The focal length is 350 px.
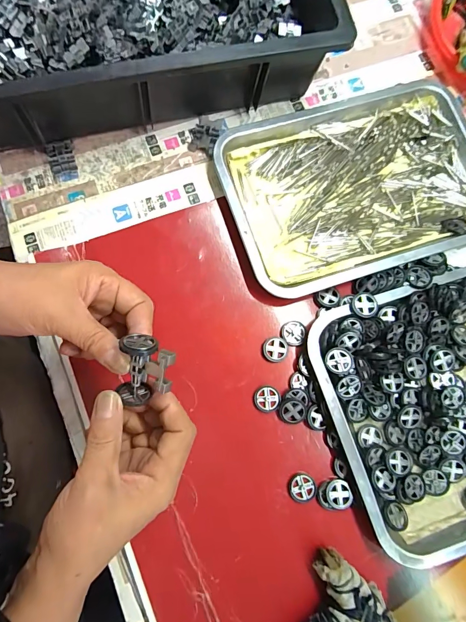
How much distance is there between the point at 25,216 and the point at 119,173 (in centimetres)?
11.9

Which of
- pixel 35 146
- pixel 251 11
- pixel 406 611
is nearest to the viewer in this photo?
pixel 406 611

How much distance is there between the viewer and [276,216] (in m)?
0.433

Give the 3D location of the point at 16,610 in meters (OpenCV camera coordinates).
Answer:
(-0.139, 0.193, 0.204)

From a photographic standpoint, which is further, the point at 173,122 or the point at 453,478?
the point at 173,122

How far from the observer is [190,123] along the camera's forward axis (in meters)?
0.445

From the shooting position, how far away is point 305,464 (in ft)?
1.217

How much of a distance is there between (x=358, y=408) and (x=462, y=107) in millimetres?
414

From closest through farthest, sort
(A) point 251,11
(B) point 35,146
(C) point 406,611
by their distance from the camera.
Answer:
(C) point 406,611 < (B) point 35,146 < (A) point 251,11

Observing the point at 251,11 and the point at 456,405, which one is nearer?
the point at 456,405

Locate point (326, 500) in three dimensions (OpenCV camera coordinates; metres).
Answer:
(0.093, 0.193, 0.361)

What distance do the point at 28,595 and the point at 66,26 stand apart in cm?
52.1

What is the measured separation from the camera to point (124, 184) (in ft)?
1.364

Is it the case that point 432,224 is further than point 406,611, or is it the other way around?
point 432,224

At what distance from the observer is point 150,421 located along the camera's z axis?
281mm

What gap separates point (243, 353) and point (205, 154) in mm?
247

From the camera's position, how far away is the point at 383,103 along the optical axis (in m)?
0.477

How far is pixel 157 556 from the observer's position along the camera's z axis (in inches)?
12.78

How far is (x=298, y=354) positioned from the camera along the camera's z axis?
392mm

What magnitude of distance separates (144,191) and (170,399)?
0.860ft

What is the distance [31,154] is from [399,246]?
0.446 m

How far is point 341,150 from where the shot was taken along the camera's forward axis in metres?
0.459

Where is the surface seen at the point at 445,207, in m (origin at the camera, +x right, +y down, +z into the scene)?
(0.250, -0.121, 0.459)
